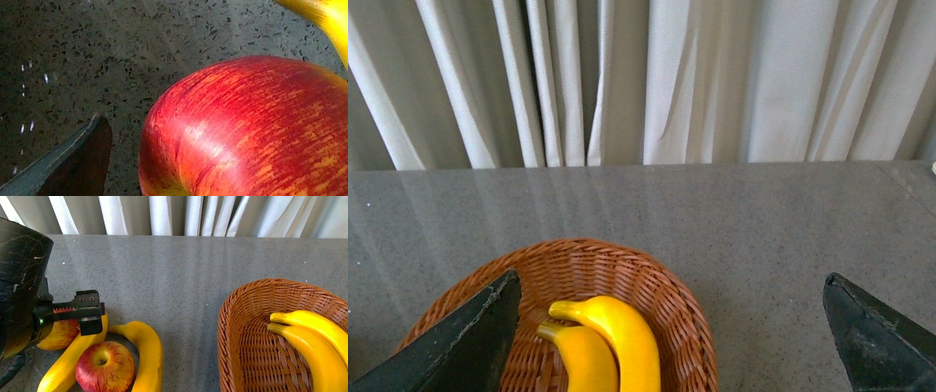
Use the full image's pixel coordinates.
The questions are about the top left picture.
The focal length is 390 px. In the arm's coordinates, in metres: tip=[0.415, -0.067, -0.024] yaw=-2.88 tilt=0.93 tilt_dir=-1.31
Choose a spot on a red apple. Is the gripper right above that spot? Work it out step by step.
Red apple: pixel (278, 170)
Going straight down, the gripper lands at: (263, 129)
Error right in the picture ≈ 0.002 m
Error up in the picture ≈ -0.012 m
Picture right, in the arm's axes = (cos(yaw), sin(yaw)) = (cos(-2.88), sin(-2.88)) = (-0.966, -0.259)
Picture up, in the arm's axes = (-sin(yaw), cos(yaw)) = (0.259, -0.966)
Move = error right * picture right + error up * picture up = 0.002 * (-0.966, -0.259) + (-0.012) * (0.259, -0.966) = (-0.005, 0.011) m
Target = tip + move = (0.415, -0.067) + (-0.005, 0.011) = (0.410, -0.056) m
Distance to move = sqrt((-0.005)^2 + 0.011^2) = 0.012 m
Lined up (within 0.02 m)? 0.012 < 0.02, so yes
